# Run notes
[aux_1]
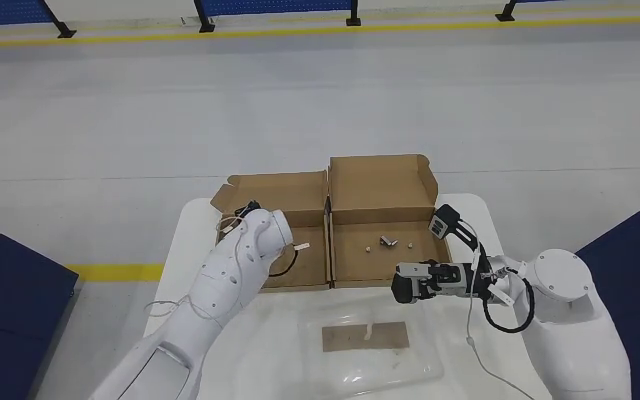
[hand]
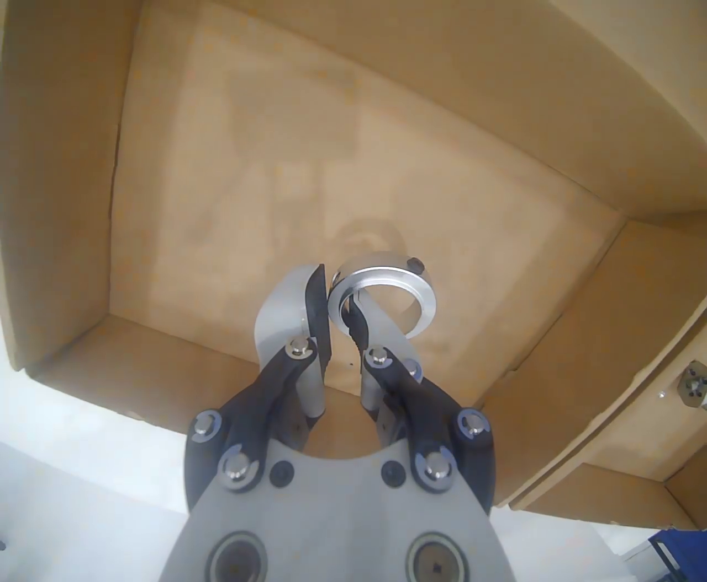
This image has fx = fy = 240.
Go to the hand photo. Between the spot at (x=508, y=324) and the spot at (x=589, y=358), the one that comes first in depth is the spot at (x=589, y=358).
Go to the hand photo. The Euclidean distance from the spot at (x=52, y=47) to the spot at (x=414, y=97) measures 162 mm.
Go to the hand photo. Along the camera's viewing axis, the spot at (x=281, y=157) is 149 mm out.
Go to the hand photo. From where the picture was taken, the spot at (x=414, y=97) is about 140 mm away.
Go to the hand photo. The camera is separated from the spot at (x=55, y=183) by 116 mm.
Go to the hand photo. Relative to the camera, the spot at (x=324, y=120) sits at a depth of 144 mm.
